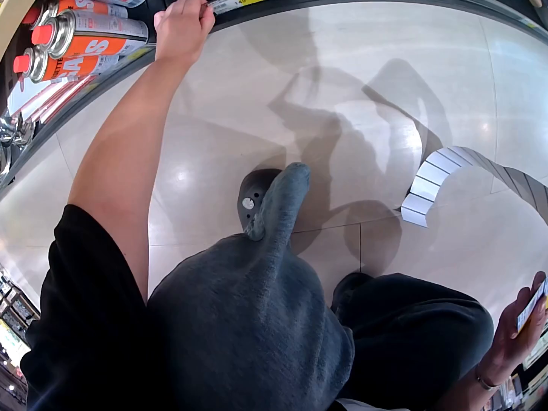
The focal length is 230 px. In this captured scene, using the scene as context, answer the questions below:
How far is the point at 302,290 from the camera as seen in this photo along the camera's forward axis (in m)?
0.17

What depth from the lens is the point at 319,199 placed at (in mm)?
475

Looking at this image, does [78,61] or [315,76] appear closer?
[78,61]

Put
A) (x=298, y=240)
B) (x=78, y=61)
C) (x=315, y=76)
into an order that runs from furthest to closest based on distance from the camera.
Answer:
(x=298, y=240) → (x=315, y=76) → (x=78, y=61)

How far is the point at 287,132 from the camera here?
0.41 metres

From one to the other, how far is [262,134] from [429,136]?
0.34m

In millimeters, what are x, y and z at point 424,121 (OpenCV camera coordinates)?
(304, -160, 369)

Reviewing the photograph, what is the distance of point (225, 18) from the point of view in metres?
0.25

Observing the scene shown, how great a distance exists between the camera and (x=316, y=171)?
447mm

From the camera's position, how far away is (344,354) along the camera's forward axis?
0.14 metres

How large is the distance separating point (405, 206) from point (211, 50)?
1.674ft

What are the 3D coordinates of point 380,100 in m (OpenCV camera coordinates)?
(0.202, -0.190, 0.365)

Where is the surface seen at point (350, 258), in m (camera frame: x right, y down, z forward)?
(0.193, 0.133, 0.550)

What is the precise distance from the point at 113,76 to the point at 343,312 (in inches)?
28.24

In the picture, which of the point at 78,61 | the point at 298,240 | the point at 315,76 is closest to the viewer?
the point at 78,61

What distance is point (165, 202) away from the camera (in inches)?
20.82

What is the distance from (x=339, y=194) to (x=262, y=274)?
0.36 meters

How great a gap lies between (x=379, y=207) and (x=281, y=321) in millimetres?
419

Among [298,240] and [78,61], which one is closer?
[78,61]

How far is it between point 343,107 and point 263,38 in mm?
189

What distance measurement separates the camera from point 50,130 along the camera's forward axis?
0.35 m

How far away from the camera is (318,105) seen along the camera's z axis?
0.39 metres

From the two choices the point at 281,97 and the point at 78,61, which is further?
the point at 281,97
